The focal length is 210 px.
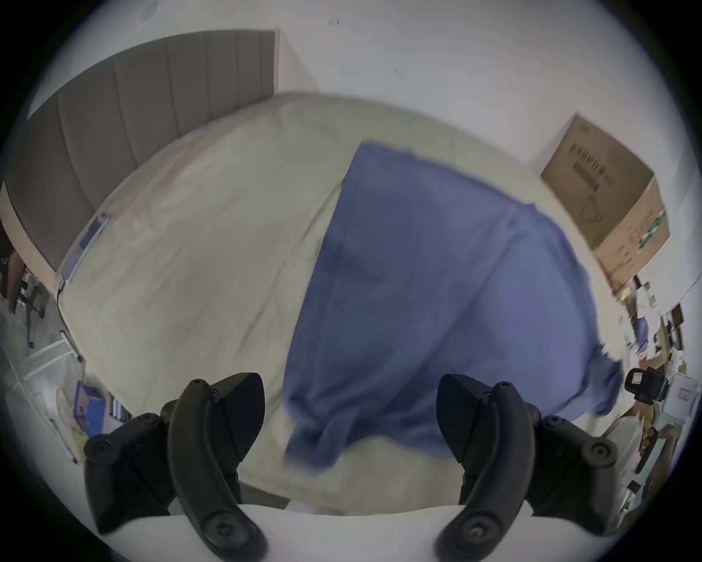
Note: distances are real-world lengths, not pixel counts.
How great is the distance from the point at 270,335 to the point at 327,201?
6.99 inches

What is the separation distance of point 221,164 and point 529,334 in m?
0.542

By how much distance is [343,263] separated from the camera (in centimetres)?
20.6

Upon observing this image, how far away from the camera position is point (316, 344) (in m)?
0.163

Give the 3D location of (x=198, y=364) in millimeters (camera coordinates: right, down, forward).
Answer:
(-128, 69, 135)

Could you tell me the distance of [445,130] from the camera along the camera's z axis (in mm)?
627

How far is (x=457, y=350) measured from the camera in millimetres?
177

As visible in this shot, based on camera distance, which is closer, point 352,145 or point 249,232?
point 249,232

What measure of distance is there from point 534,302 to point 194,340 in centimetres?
41.8

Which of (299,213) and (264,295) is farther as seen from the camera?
(299,213)

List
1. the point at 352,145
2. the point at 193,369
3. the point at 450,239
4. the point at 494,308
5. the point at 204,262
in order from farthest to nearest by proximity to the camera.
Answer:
1. the point at 352,145
2. the point at 450,239
3. the point at 494,308
4. the point at 204,262
5. the point at 193,369

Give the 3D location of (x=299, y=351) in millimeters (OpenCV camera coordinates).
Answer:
(-41, 56, 157)

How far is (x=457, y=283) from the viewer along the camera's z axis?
0.712ft

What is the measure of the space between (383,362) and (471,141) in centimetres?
92.6

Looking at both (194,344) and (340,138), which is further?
(340,138)

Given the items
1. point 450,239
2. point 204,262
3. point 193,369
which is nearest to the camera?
point 193,369

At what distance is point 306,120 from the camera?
427mm

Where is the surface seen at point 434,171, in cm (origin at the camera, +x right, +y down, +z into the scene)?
(16.7, -21.9, 35.6)

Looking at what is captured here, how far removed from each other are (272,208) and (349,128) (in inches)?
13.66

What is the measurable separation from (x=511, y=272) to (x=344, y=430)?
11.58 inches

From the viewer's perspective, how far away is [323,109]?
0.506 metres

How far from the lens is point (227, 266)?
18.5 centimetres

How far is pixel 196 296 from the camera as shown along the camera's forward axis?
6.43 inches
